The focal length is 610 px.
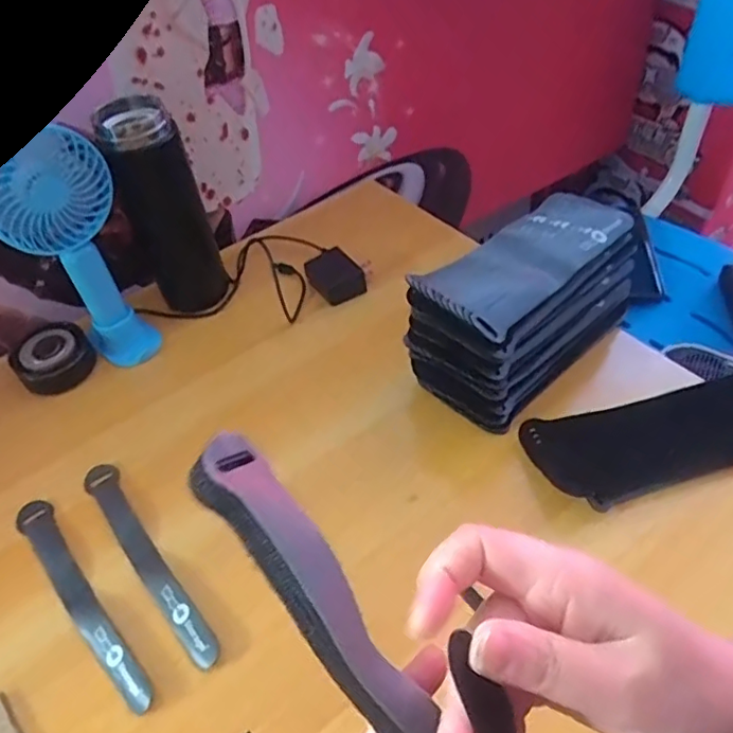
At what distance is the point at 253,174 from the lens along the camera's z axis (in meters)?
0.774

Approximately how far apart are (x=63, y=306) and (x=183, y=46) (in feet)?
1.037

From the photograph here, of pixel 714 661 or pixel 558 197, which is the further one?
pixel 558 197

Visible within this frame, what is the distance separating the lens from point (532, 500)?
1.506ft

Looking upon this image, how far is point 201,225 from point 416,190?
41.8 cm

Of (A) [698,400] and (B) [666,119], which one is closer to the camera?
(A) [698,400]

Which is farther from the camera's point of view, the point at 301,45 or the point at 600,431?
the point at 301,45

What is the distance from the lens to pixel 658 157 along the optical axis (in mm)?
1356

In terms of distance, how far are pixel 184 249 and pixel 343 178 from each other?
0.325 metres

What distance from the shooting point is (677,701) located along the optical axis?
0.655 ft

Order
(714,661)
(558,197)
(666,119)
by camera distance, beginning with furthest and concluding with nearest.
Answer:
(666,119), (558,197), (714,661)

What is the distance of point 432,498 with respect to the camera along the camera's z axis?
18.38 inches

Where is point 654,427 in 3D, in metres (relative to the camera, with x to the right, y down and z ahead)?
(0.230, 0.049, 0.489)

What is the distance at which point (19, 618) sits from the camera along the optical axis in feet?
1.439

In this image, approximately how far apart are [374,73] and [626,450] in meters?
0.597

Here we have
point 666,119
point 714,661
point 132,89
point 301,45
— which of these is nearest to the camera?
point 714,661

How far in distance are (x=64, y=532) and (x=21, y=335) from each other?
311 mm

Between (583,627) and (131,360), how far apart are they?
0.534m

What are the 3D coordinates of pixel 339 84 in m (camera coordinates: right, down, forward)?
(-0.035, -0.369, 0.797)

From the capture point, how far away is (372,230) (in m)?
0.704

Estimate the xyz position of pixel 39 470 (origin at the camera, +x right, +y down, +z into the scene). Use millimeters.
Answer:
(-293, 94, 547)

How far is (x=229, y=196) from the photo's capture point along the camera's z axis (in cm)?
76.5

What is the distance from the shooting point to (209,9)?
2.154 feet
